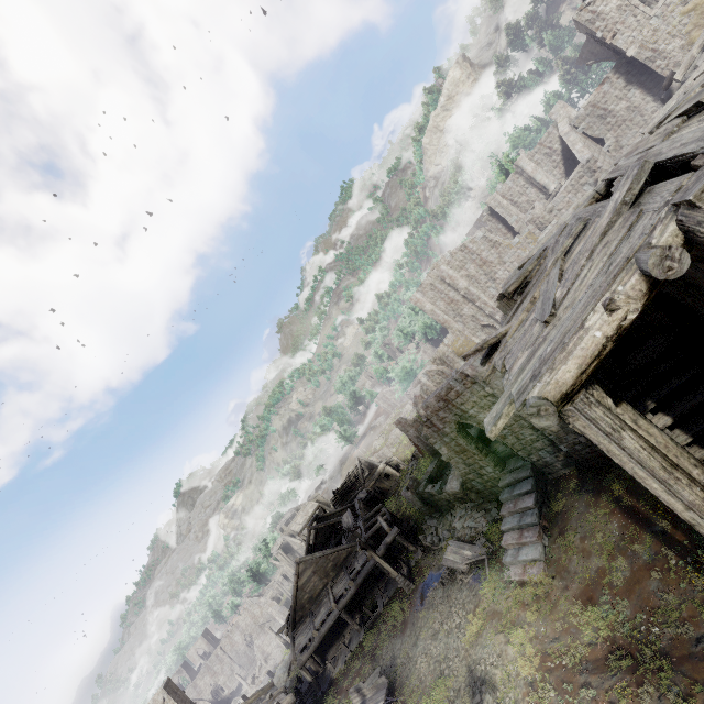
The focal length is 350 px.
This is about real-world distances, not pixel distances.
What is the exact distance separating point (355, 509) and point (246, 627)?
47.7m

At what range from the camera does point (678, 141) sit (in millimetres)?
4129

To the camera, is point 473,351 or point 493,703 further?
point 493,703

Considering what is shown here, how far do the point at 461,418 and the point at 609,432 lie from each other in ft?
53.9

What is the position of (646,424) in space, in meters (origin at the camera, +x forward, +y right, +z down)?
(5.81, 4.86, 1.19)

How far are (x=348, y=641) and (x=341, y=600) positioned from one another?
3063mm

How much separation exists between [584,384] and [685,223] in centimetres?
189

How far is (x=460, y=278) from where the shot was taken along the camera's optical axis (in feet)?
119

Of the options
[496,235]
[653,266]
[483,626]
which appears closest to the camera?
[653,266]

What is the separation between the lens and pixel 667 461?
3865 mm

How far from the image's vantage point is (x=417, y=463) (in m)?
40.8

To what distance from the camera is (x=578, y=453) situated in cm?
1639

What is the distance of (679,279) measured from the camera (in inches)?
201

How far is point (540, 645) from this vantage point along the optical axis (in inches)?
520

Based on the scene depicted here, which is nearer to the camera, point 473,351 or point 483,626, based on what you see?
point 473,351

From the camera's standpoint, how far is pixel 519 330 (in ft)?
20.3

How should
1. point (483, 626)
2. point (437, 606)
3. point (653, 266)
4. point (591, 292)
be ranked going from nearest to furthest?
1. point (653, 266)
2. point (591, 292)
3. point (483, 626)
4. point (437, 606)

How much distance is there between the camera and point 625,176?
4426 mm

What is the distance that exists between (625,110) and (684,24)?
5.07 metres

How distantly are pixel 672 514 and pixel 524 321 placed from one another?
11959 mm

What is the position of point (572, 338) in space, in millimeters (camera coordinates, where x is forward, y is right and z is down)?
(3906, 2448, -153)

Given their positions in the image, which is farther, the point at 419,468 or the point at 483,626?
the point at 419,468

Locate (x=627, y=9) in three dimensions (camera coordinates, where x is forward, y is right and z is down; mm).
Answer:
(23953, 18751, -23317)
